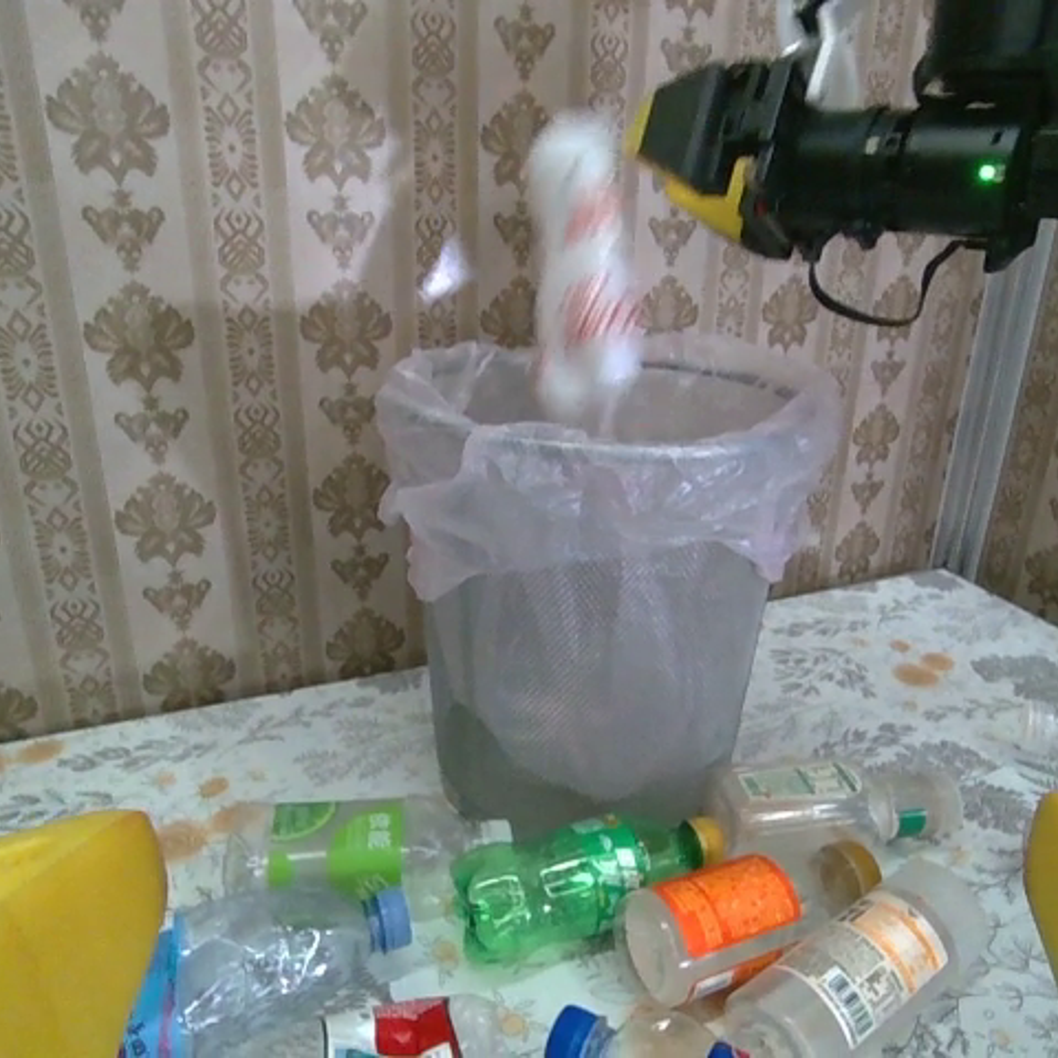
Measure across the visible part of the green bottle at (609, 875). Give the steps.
Actual span ~ 15.7 cm
Edges: (461, 912), (719, 848)
Span in pixels = sqrt((719 - 461)**2 + (912 - 848)**2) = 266 px
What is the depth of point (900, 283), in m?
0.875
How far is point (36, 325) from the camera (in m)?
0.555
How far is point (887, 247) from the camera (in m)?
0.850
